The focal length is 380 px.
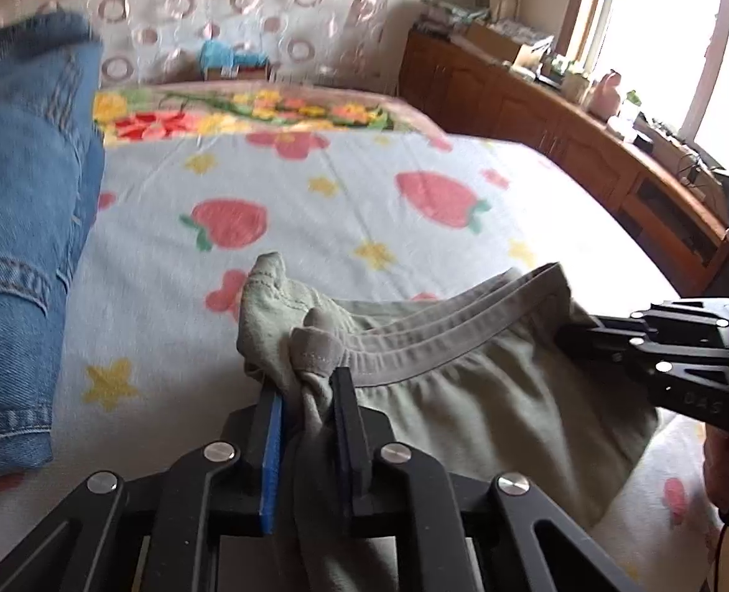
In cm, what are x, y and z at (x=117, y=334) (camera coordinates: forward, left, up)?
(13.6, 10.2, -1.7)

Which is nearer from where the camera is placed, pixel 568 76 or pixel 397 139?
pixel 397 139

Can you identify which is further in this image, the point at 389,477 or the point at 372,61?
the point at 372,61

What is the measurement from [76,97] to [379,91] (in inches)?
81.89

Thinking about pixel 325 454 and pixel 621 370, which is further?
pixel 621 370

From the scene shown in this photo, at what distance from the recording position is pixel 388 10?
156.9cm

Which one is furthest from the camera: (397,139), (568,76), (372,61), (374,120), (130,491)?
(372,61)

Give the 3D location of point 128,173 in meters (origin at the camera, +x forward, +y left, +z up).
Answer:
(0.209, 0.153, 0.082)

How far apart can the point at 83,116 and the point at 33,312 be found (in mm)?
98

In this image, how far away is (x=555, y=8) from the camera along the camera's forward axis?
131.5 centimetres

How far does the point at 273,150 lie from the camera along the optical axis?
0.263 metres

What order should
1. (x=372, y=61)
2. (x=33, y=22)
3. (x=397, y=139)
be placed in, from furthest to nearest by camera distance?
(x=372, y=61) → (x=397, y=139) → (x=33, y=22)

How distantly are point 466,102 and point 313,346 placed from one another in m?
1.793

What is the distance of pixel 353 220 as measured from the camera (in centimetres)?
22.9

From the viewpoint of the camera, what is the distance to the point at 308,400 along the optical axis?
0.106 meters

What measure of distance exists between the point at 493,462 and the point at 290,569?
0.087 m

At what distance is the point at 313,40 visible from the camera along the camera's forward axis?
5.137 ft

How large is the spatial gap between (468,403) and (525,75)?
1672mm

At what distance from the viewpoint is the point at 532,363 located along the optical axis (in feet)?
0.581

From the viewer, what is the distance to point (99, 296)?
5.69 inches

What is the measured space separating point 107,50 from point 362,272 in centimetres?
183.6

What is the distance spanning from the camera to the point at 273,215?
0.213 m

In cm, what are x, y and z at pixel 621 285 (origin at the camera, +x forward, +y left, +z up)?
(27.4, -22.1, 0.7)
